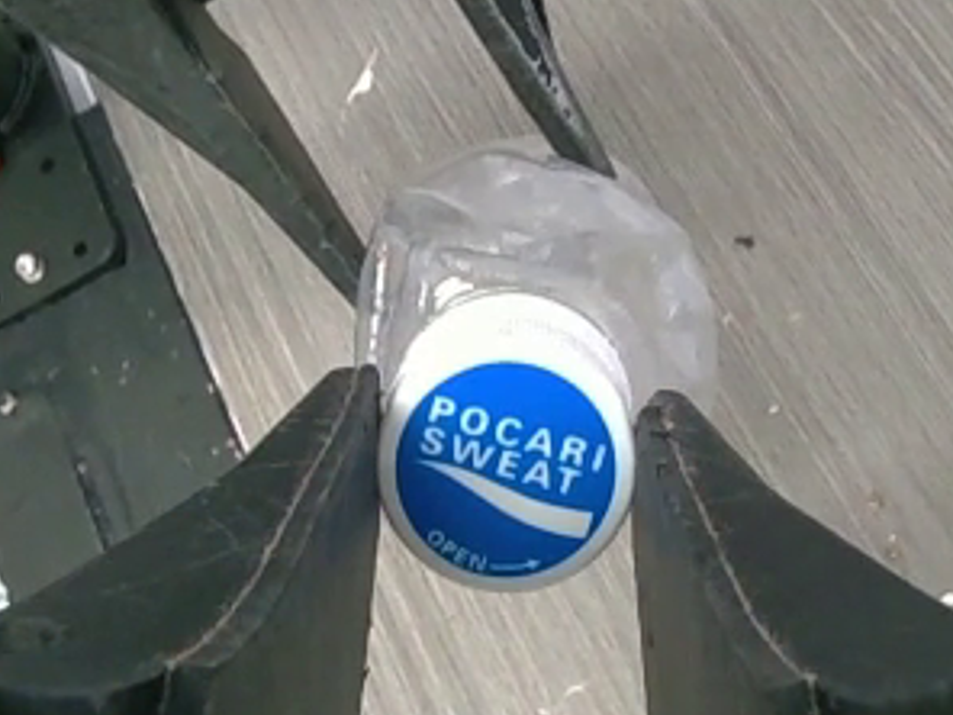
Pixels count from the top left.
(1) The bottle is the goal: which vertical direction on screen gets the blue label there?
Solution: up
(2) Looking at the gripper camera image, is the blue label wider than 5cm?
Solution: No.
